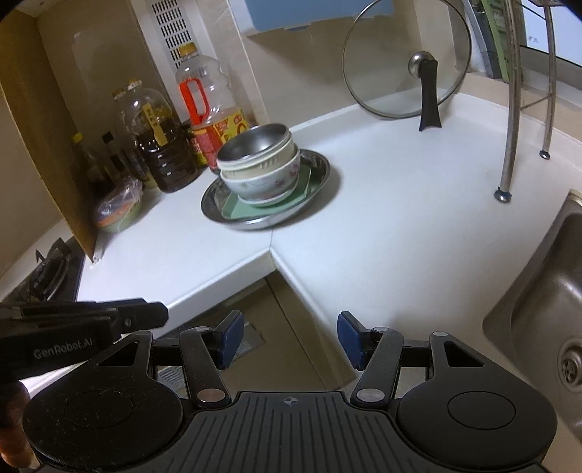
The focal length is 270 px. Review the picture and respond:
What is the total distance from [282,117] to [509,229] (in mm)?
439

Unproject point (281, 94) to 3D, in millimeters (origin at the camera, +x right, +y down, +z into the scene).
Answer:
(-13, -301, 456)

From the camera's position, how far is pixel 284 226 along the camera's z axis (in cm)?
38.4

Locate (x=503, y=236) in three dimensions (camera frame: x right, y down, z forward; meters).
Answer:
(0.272, -0.020, 0.265)

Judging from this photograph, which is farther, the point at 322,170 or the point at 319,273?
the point at 322,170

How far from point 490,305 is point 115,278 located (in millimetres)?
555

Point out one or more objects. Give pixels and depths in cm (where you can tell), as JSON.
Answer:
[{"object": "round steel plate", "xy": [320, 164], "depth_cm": 41.8}, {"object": "steel bowl", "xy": [256, 144]}, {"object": "glass lid", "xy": [407, 66]}, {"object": "sink", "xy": [546, 309]}, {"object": "green square plate", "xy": [233, 211]}]

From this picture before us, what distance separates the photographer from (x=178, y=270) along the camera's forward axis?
1.251 ft

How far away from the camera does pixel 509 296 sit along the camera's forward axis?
8.65 inches

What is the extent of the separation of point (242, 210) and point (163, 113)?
31.8cm

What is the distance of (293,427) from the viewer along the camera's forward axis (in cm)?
4.7

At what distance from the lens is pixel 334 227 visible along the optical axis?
356 mm

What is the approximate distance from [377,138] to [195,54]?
0.413m

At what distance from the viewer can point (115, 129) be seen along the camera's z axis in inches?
22.68

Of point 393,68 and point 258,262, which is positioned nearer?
point 258,262

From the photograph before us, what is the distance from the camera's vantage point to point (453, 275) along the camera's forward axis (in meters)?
0.255

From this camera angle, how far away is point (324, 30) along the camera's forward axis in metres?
0.401

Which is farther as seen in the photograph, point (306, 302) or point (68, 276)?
point (68, 276)
